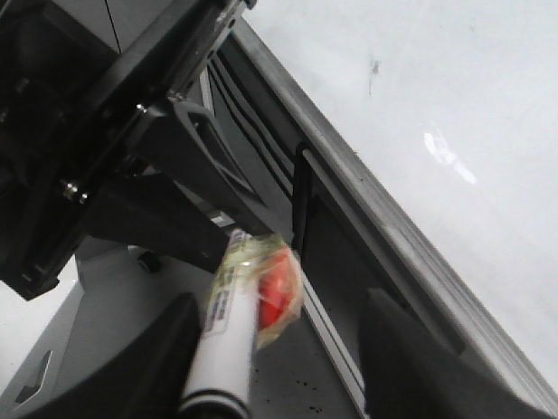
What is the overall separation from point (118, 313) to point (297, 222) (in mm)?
807

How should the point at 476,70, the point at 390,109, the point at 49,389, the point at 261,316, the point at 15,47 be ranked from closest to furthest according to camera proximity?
the point at 261,316 → the point at 15,47 → the point at 476,70 → the point at 390,109 → the point at 49,389

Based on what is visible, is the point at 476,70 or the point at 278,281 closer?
the point at 278,281

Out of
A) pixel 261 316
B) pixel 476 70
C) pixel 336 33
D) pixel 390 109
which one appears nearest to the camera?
pixel 261 316

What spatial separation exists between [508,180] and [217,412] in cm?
23.6

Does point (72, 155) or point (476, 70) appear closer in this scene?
point (72, 155)

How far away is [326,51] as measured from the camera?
0.391 metres

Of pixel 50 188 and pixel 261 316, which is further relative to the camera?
pixel 50 188

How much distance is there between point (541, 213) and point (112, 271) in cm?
128.2

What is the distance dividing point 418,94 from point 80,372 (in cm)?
114.6

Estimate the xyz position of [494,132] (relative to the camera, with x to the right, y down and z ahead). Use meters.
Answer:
(0.131, -0.047, 0.269)

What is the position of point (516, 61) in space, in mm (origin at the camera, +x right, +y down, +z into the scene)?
(144, -90, 268)

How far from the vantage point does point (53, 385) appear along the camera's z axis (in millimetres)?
426

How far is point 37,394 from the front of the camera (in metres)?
0.405

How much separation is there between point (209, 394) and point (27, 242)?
0.133 metres

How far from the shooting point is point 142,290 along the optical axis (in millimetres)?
1292

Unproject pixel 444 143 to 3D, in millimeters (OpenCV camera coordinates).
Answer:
(109, -44, 291)

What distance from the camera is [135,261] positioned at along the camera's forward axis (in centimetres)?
135.6

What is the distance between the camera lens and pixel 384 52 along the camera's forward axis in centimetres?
34.2

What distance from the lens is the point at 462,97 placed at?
0.945ft

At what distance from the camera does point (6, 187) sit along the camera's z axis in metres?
0.185

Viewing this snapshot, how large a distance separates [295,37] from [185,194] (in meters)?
0.301

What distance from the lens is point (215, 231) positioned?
0.171 metres
